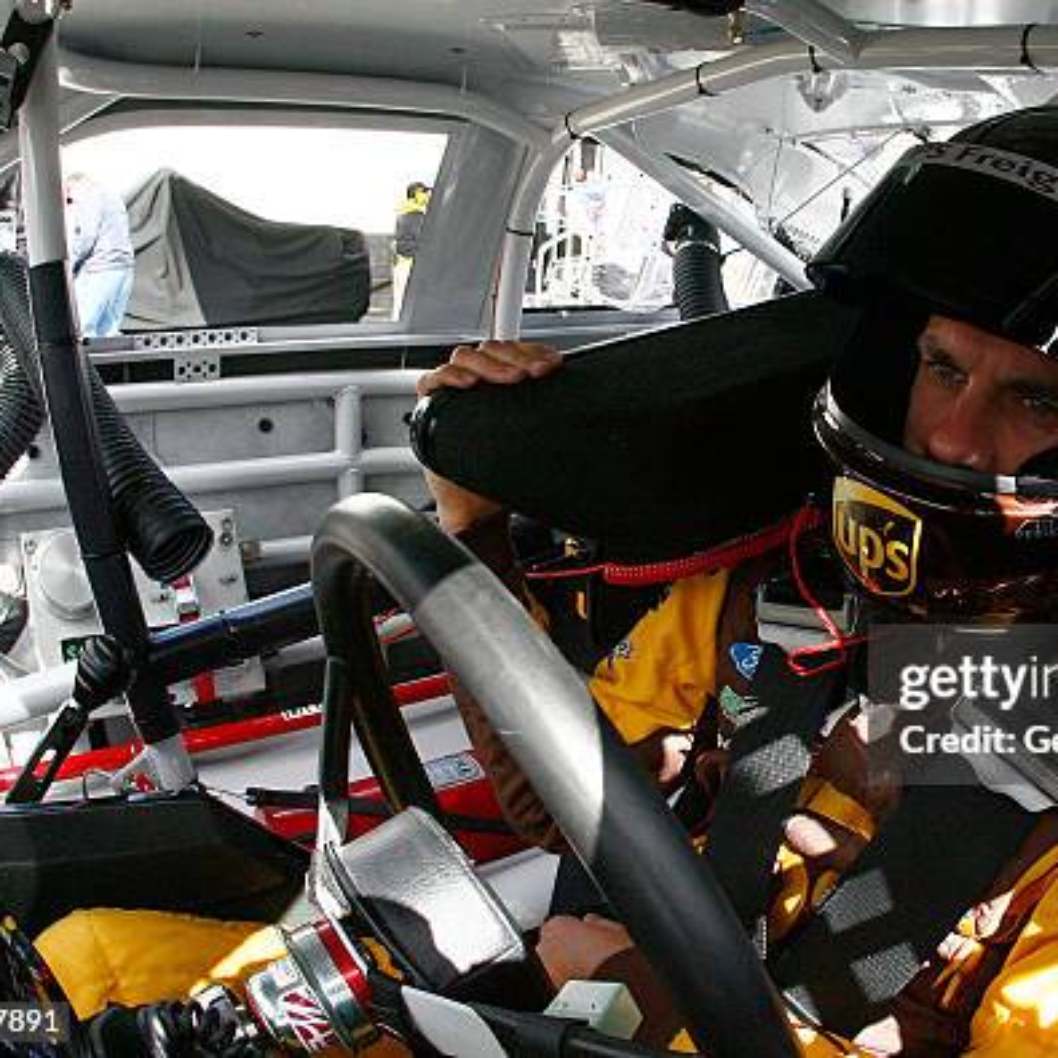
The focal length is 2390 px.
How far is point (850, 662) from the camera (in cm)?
166.4
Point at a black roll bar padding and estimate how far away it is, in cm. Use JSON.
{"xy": [95, 496], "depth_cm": 208.2}
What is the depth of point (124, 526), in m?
2.17
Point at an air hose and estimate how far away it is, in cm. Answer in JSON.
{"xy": [6, 443], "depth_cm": 245.2}
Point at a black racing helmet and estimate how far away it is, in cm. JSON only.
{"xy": [1056, 290], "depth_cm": 150.7}
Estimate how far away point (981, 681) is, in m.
1.59
